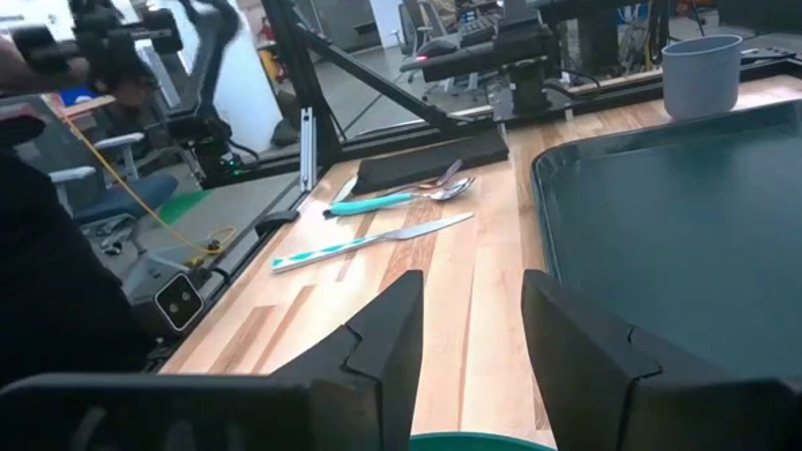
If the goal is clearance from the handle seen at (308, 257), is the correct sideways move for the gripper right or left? right
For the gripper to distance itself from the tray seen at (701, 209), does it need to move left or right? left
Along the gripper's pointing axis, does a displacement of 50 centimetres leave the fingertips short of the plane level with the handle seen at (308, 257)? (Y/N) N
